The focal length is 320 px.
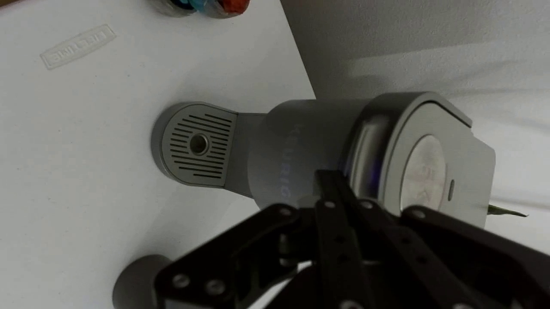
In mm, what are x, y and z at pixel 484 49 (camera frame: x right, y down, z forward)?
(381, -195, 575)

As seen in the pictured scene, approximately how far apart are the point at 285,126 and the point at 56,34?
0.257 meters

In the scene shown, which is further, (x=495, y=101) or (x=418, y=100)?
(x=495, y=101)

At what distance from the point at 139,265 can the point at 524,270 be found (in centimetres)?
40.3

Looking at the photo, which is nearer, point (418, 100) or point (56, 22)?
point (418, 100)

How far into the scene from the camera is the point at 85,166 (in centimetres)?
35.4

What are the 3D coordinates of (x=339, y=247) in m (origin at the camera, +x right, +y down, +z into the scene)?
(0.019, 0.027, 0.093)

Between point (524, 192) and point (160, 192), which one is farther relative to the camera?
point (524, 192)

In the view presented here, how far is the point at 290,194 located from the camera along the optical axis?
249 mm

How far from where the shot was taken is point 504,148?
644mm

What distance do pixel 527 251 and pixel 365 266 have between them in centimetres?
5.3

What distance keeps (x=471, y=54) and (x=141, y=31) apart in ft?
1.882

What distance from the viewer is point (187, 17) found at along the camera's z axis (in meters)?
0.415

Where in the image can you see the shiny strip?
[364, 154]

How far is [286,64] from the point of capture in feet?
1.791

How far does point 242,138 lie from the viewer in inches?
18.00

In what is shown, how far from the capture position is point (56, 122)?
33.0cm

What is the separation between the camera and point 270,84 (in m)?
0.528
